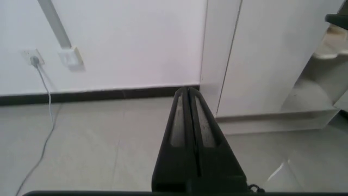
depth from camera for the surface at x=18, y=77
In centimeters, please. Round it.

72 cm.

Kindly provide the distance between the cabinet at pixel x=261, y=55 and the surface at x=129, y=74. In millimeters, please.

505 mm.

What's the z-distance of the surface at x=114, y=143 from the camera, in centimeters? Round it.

68 cm.

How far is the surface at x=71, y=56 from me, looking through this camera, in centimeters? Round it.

65 cm.

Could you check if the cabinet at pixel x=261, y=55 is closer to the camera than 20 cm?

Nope.

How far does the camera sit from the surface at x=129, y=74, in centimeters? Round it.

75 cm.

